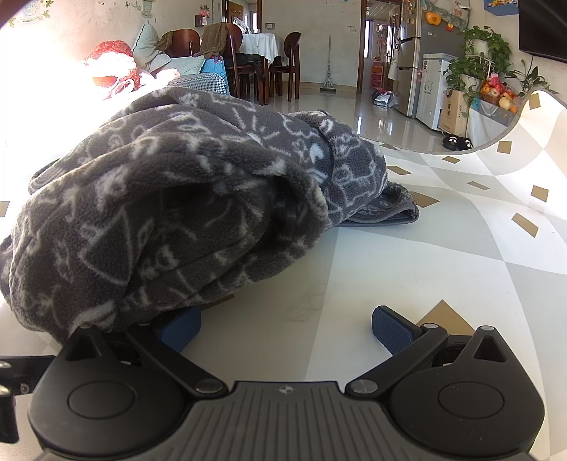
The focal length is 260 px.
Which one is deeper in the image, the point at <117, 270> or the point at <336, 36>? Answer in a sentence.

That's the point at <336, 36>.

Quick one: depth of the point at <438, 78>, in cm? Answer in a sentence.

The depth is 160.4 centimeters.

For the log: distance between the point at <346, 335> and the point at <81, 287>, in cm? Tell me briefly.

13.8 centimeters

